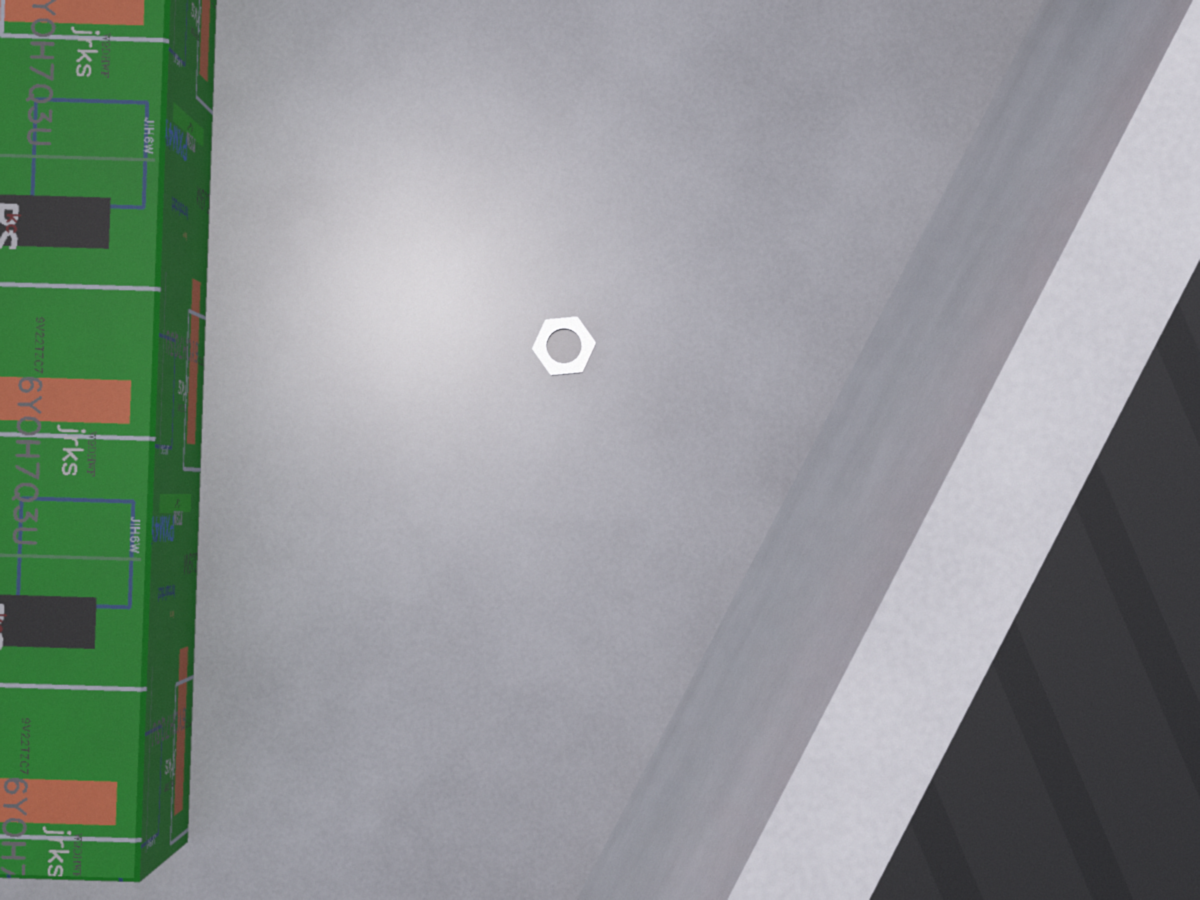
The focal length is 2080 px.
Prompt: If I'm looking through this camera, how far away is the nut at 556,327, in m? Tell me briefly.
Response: The depth is 0.367 meters.

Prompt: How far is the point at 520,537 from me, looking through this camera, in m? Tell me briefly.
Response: Roughly 0.371 meters from the viewpoint.

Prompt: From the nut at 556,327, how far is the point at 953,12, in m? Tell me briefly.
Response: Close to 0.091 meters.

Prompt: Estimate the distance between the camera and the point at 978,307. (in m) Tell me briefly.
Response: The camera is 0.246 meters from the point at 978,307.

